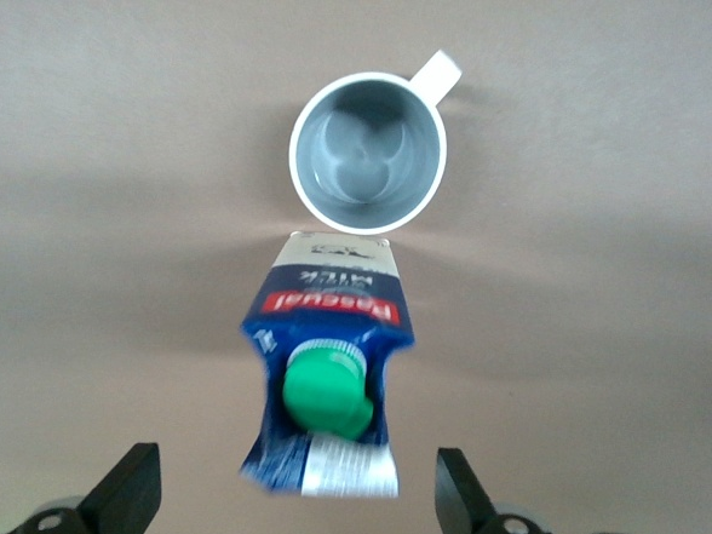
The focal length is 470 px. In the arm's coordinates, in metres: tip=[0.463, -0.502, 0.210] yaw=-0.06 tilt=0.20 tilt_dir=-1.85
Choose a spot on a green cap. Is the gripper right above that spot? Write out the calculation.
Green cap: pixel (322, 394)
Where the gripper would land: (303, 444)
Offset right in the picture ≈ 0.008 m
Offset up in the picture ≈ 0.019 m
Picture right, in the arm's axes = (cos(yaw), sin(yaw)) = (cos(-0.06), sin(-0.06)) = (0.998, -0.060)
Picture up, in the arm's axes = (-sin(yaw), cos(yaw)) = (0.060, 0.998)
Move = offset right · picture right + offset up · picture up = 0.008 · (0.998, -0.060) + 0.019 · (0.060, 0.998) = (0.009, 0.018) m
Goal = tip + move = (0.463, -0.502) + (0.009, 0.018) = (0.472, -0.484) m
Distance to move = √(0.009² + 0.018²) = 0.02012 m
Lined up (within 0.02 m)? 0.02012 ≥ 0.02, so no
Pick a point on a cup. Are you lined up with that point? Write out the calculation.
Cup: pixel (368, 136)
Where the gripper would land: (303, 444)
Offset right in the picture ≈ 0.032 m
Offset up in the picture ≈ 0.120 m
Picture right, in the arm's axes = (cos(yaw), sin(yaw)) = (cos(-0.06), sin(-0.06)) = (0.998, -0.060)
Picture up, in the arm's axes = (-sin(yaw), cos(yaw)) = (0.060, 0.998)
Move = offset right · picture right + offset up · picture up = 0.032 · (0.998, -0.060) + 0.120 · (0.060, 0.998) = (0.039, 0.118) m
Goal = tip + move = (0.463, -0.502) + (0.039, 0.118) = (0.502, -0.384) m
Distance to move = √(0.039² + 0.118²) = 0.124 m
Lined up (within 0.02 m)? 0.124 ≥ 0.02, so no
